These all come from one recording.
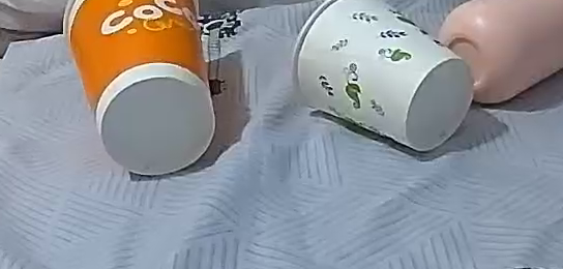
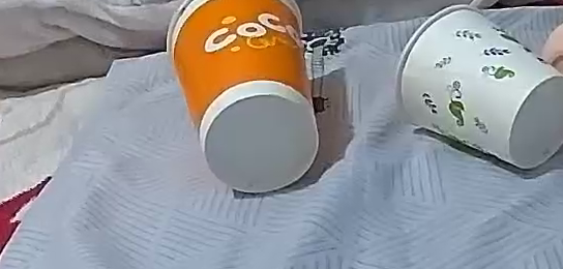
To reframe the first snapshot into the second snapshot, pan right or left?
Left

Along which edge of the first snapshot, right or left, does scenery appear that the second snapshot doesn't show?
Right

